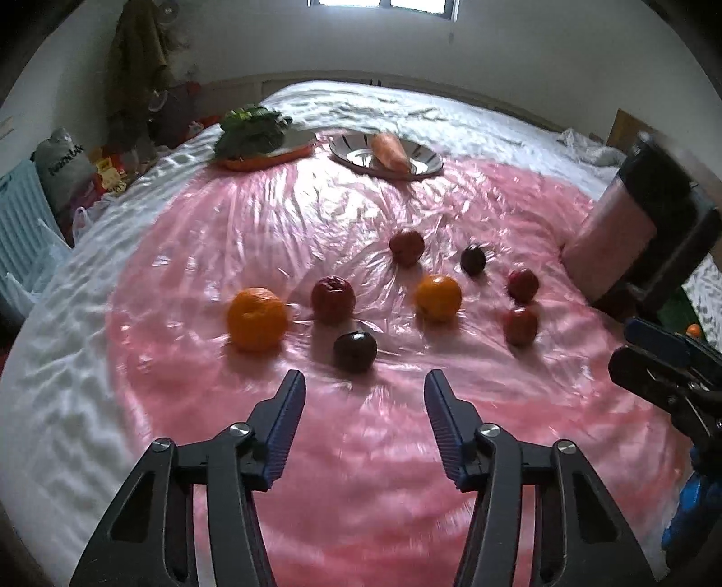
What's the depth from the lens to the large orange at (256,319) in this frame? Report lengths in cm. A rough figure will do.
around 17 cm
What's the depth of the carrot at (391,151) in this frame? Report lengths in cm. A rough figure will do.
around 35 cm
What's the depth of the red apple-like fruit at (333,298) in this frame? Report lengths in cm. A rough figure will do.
around 19 cm
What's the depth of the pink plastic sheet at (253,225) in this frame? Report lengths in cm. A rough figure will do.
around 25 cm
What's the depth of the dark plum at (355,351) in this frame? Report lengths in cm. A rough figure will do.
around 18 cm
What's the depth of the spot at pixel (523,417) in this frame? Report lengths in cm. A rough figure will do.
around 15 cm
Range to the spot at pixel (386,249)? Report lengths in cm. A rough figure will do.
around 26 cm
